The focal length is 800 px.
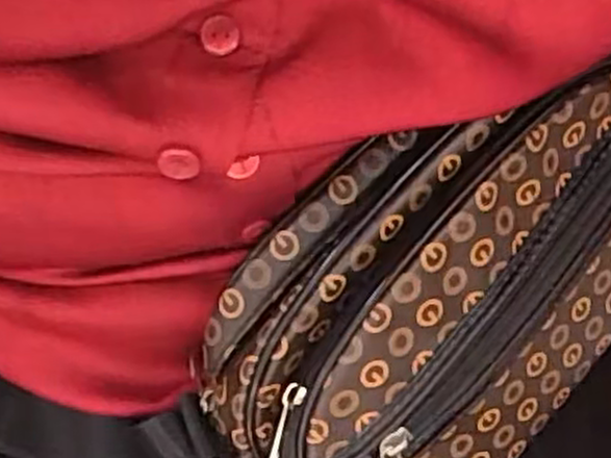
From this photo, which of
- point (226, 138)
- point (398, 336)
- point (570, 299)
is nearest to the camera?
point (226, 138)

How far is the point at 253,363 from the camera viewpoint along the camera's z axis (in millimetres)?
270

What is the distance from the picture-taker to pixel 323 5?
0.790ft

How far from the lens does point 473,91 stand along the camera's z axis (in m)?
0.24

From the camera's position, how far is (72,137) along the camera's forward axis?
0.24m

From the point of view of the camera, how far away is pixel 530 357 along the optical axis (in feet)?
0.97

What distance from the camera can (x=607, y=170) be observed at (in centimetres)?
29.7

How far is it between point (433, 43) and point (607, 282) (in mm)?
131

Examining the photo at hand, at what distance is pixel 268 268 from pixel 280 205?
2.2 centimetres

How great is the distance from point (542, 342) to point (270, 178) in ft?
0.40

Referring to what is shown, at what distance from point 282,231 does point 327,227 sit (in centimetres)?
1.6

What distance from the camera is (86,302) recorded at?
316mm

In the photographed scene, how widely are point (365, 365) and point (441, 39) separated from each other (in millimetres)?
107

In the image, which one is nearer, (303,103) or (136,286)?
(303,103)

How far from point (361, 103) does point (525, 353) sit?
118 millimetres

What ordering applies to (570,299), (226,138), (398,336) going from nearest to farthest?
(226,138) → (398,336) → (570,299)

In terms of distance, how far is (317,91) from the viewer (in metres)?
0.24

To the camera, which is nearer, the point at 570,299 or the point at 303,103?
the point at 303,103

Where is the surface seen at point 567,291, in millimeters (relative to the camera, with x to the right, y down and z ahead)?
(100, 24, 297)

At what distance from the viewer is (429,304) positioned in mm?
267

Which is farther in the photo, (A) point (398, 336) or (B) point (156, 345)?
(B) point (156, 345)

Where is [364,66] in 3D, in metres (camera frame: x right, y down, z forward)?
(0.018, -0.049, 0.240)

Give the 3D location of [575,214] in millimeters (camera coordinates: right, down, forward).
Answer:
(101, -5, 293)
